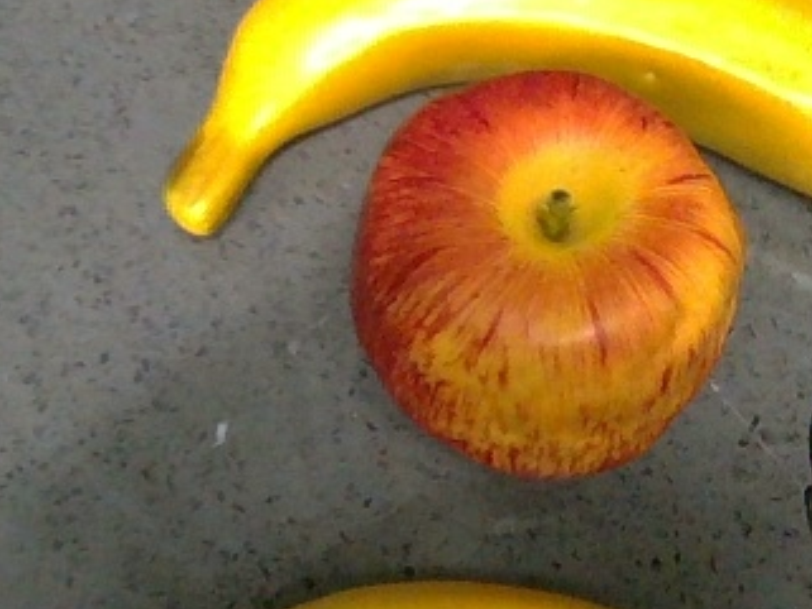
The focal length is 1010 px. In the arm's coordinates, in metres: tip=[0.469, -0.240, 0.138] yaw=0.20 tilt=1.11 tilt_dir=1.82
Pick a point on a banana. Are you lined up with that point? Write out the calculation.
Banana: at (785, 79)
Spot straight below the gripper: (364, 587)
Offset right in the picture ≈ 0.092 m
Offset up in the picture ≈ 0.099 m
Picture right, in the arm's axes = (cos(yaw), sin(yaw)) = (cos(0.20), sin(0.20)) = (0.980, 0.199)
Picture up, in the arm's axes = (-sin(yaw), cos(yaw)) = (-0.199, 0.980)
Move = offset right × picture right + offset up × picture up = 0.092 × (0.980, 0.199) + 0.099 × (-0.199, 0.980) = (0.070, 0.115) m
New position = tip + move = (0.469, -0.240) + (0.070, 0.115) = (0.539, -0.125) m
Length of the move = √(0.070² + 0.115²) = 0.135 m
Lined up (within 0.02 m)? 0.135 ≥ 0.02, so no
